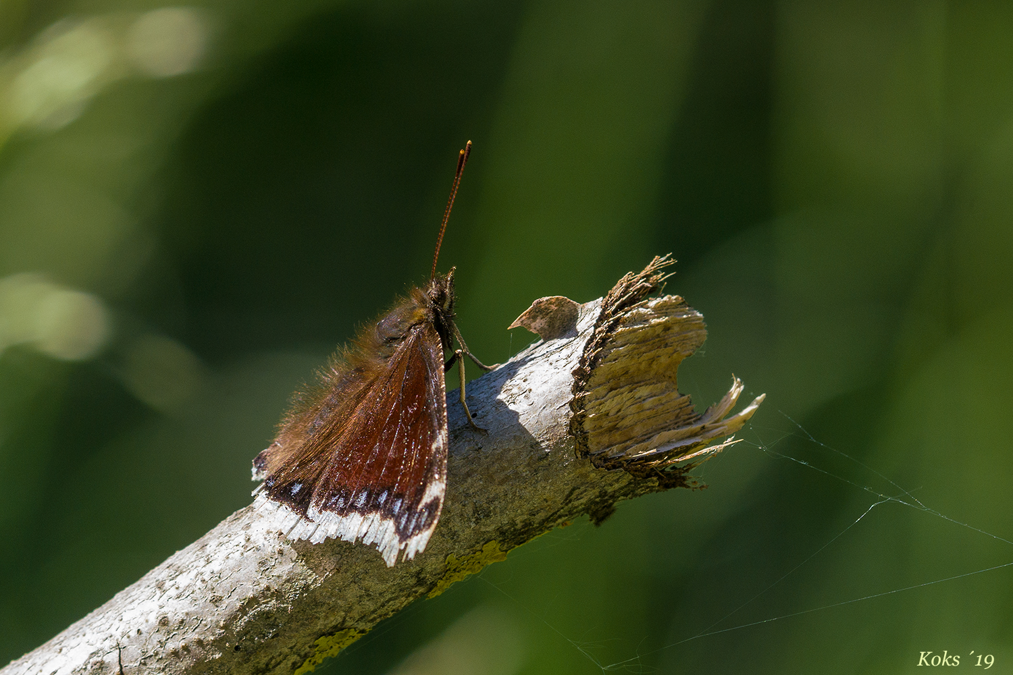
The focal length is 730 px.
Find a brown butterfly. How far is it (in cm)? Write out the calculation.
Location: (372, 429)
Opposite edges: (317, 541), (469, 141)
Size in the image = √((469 − 317)² + (541 − 141)²) = 428 px
Actual size ≈ 5.4 cm
Distance = focal length × actual size ÷ size in the image = 730 × 5.4 ÷ 428 = 9.2 cm
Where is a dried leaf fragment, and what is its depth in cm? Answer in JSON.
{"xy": [549, 317], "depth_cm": 9.2}
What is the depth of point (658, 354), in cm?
8.6
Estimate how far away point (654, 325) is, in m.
0.084
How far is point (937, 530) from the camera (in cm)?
13.2
